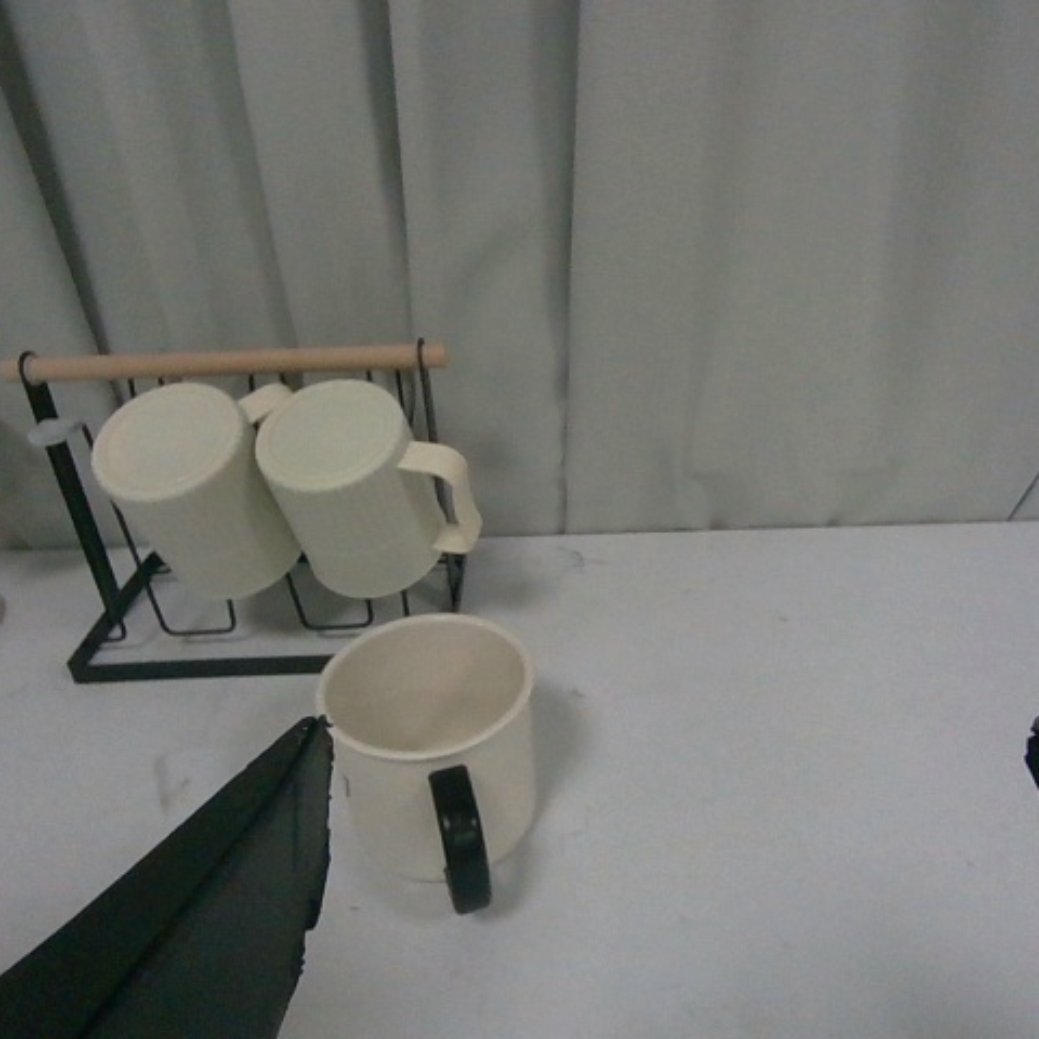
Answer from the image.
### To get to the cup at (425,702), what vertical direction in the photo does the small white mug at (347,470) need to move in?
Down

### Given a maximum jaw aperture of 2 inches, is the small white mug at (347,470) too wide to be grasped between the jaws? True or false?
True

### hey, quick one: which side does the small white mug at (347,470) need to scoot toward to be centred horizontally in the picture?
Right

